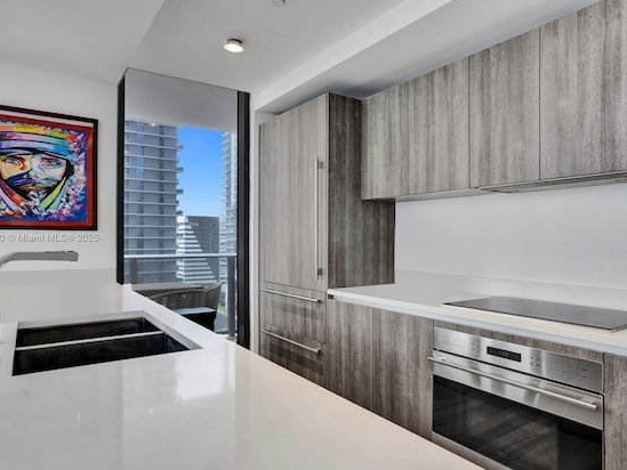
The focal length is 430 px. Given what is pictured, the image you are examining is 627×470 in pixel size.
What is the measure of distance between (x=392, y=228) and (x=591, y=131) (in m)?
1.51

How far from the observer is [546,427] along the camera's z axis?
1.54 metres

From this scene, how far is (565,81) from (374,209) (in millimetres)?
1429

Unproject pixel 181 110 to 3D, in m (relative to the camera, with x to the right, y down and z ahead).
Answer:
(-1.30, -1.23, 4.28)

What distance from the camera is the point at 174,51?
2.70 m

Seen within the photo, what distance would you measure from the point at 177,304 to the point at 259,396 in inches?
143

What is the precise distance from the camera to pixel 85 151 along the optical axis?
305 centimetres

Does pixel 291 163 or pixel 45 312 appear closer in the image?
pixel 45 312

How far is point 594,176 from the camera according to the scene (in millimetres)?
1734

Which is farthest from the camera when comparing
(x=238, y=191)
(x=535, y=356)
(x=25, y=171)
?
(x=238, y=191)

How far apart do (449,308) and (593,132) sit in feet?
2.97

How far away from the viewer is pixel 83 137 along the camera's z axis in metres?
3.05

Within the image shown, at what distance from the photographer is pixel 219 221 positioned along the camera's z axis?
4.36 m

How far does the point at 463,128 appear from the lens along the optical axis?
2.20 meters

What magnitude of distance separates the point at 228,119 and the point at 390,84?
199 cm

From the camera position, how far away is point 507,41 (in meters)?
2.00

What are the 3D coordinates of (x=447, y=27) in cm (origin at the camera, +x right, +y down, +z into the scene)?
(66, -102, 213)

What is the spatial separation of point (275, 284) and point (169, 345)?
1.80 m

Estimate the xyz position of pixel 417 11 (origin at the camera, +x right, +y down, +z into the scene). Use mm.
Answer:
(491, -1055, 2049)

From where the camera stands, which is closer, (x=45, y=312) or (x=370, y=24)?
(x=45, y=312)

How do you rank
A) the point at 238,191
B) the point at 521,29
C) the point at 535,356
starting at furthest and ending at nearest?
the point at 238,191 > the point at 521,29 > the point at 535,356

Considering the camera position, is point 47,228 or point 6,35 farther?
point 47,228

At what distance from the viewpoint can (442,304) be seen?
79.5 inches
